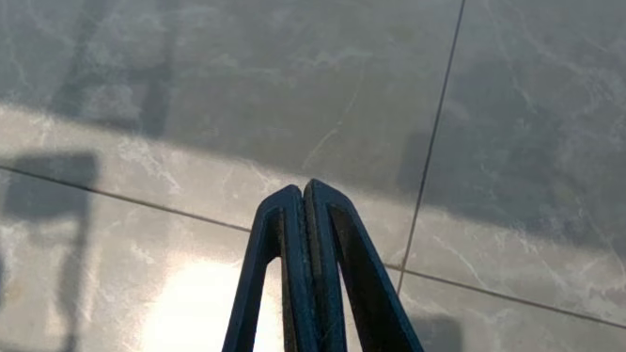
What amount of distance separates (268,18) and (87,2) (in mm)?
220

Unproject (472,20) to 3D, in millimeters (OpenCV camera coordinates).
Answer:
(181, -178, 730)

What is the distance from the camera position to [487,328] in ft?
2.064

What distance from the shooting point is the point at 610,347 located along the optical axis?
0.631 meters

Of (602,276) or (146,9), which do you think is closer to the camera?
(602,276)

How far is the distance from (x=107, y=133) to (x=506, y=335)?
0.490 meters

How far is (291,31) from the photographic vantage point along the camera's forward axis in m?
0.718

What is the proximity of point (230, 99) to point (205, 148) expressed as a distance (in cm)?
6.5

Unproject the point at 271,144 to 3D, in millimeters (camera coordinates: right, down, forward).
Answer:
(-50, -34, 680)

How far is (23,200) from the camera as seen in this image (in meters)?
0.650

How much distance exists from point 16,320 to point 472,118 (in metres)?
0.554

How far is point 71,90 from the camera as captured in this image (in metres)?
0.687

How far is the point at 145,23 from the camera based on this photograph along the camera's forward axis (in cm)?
71.3

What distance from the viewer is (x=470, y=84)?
70.7 centimetres

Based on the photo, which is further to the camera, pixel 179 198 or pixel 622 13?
pixel 622 13

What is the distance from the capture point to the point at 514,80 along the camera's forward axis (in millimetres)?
710

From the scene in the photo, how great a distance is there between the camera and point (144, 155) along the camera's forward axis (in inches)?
26.38

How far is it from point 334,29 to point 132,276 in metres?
0.367

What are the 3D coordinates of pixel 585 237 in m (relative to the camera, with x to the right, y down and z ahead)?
(0.287, 0.068, 0.661)

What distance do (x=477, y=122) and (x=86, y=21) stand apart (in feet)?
1.547
